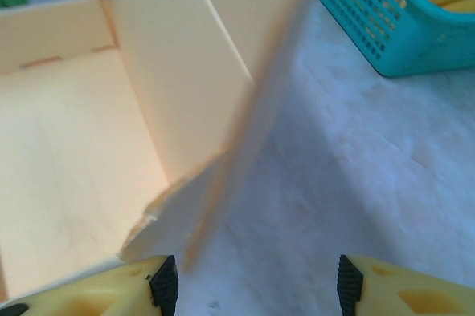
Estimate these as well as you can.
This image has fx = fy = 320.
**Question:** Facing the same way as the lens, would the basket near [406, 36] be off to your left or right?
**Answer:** right

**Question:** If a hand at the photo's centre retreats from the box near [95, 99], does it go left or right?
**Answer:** right

